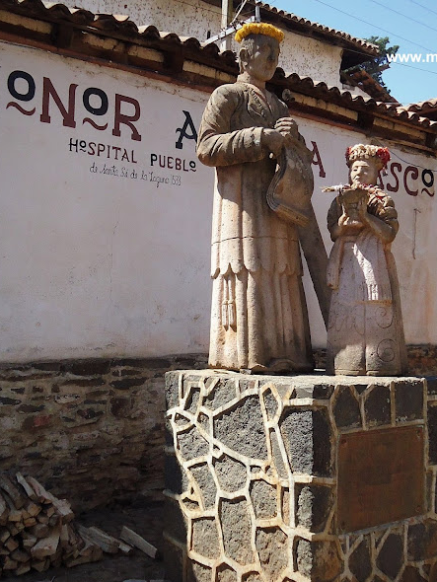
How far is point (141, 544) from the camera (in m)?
4.500
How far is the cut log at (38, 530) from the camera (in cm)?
414.5
